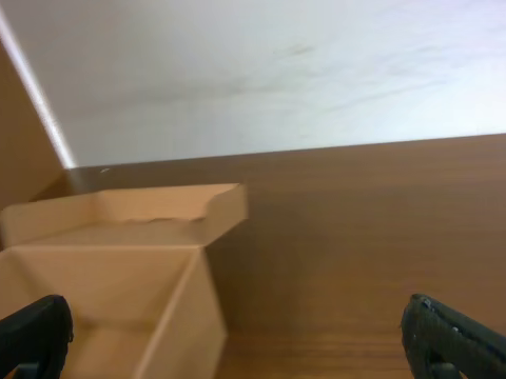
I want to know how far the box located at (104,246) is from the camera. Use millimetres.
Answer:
290 millimeters
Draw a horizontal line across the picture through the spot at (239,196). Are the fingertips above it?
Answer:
No
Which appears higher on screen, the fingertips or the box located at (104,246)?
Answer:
The box located at (104,246)
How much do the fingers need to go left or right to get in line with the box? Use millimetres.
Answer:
Left by 115 millimeters
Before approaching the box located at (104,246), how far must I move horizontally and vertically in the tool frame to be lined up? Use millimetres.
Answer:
Left by 115 millimeters, down by 99 millimeters
